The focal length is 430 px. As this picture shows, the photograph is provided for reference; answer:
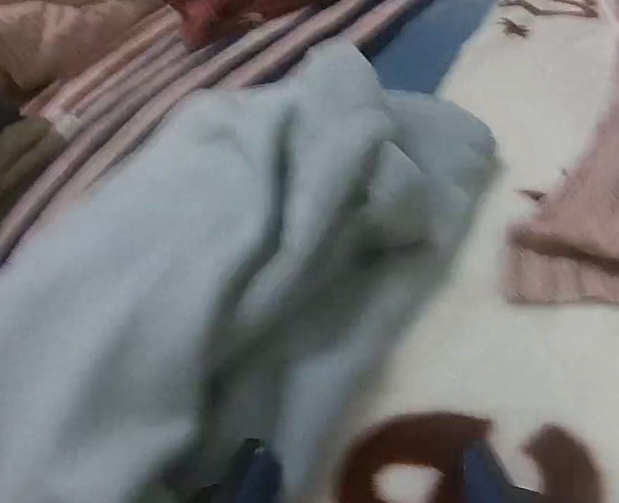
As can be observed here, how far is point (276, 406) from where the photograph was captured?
12.6cm

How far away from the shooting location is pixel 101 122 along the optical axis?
15.65 inches

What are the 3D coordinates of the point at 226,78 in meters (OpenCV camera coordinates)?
(-0.074, -0.152, 0.354)

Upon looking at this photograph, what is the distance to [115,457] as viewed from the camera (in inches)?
3.65

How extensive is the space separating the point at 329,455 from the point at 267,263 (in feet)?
0.20

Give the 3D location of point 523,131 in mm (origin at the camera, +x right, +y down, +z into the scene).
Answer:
(106, -67, 200)

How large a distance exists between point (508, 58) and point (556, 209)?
174 millimetres

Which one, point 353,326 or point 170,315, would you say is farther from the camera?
point 353,326

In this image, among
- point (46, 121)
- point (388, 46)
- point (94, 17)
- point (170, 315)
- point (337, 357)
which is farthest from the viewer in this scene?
point (94, 17)

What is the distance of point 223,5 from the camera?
1.531 feet

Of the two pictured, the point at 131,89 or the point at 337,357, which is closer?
the point at 337,357

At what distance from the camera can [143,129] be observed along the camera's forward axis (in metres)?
0.33

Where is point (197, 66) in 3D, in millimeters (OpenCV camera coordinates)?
(-120, -199, 422)

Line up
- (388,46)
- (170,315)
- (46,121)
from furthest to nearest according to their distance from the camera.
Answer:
(46,121) > (388,46) > (170,315)

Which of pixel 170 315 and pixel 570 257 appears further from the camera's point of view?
pixel 570 257

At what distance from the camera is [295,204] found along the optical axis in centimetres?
13.3

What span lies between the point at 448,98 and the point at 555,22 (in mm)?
196

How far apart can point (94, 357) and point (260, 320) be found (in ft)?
0.16

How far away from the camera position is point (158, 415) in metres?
0.10

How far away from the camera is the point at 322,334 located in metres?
0.14

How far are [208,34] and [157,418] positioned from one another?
489 millimetres

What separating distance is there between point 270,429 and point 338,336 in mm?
37

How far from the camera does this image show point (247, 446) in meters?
0.10
